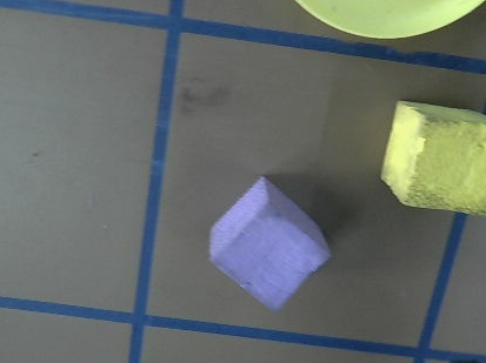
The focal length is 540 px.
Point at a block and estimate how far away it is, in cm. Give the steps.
Pixel: (266, 243)
Edges: (230, 209), (302, 280)
Span in pixels = √((302 - 230)² + (280 - 209)²) = 101 px
True span ≈ 7.6 cm
Depth = focal length × true span / span in pixels = 540 × 7.6 / 101 = 40.6 cm
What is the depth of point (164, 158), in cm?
41.4
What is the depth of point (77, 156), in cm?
41.5
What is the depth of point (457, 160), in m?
0.35
